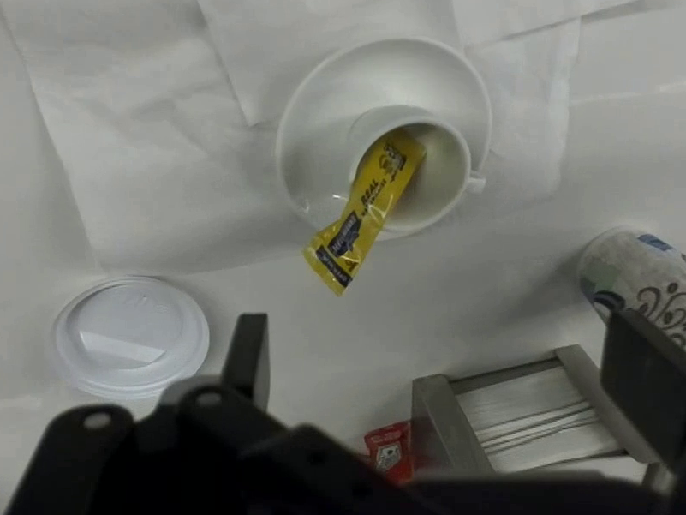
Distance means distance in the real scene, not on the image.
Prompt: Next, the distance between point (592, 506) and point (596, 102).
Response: About 13.1 in.

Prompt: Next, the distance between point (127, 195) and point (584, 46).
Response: About 10.4 in.

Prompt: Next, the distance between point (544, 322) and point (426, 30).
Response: About 10.0 in.

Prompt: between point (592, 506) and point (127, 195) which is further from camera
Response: Point (127, 195).

